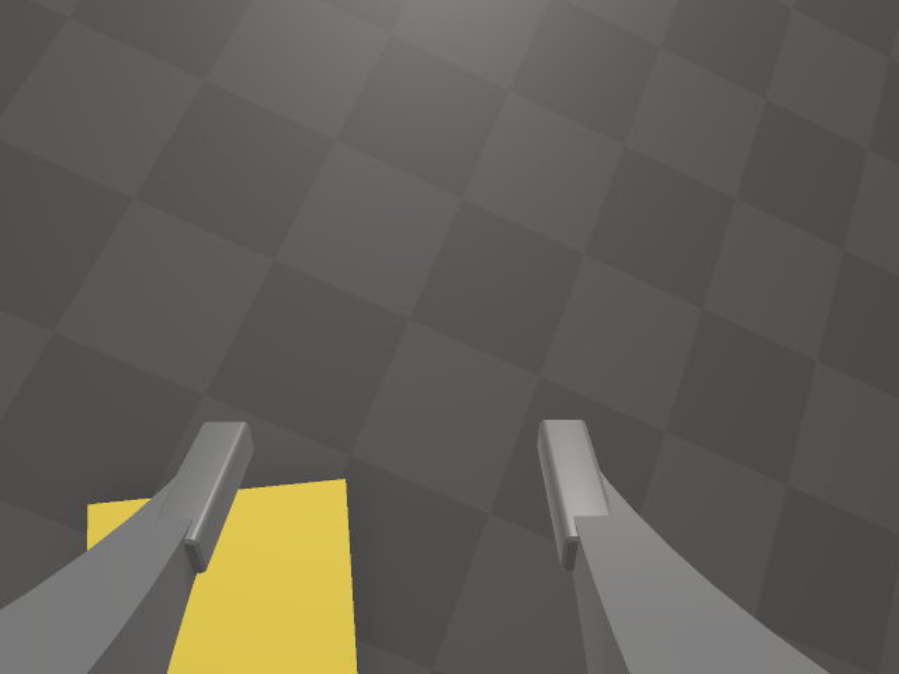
### What about pixel (556, 379), within 8 centimetres of the jaw tips?
No

### fingertips—the tile distance? In centimeters, please.
11.4

### from the fingertips, is pixel (516, 170) under 40 centimetres away
Yes

### Work out how far the gripper fingertips are from pixel (392, 263). In centimeters, please.
13.0

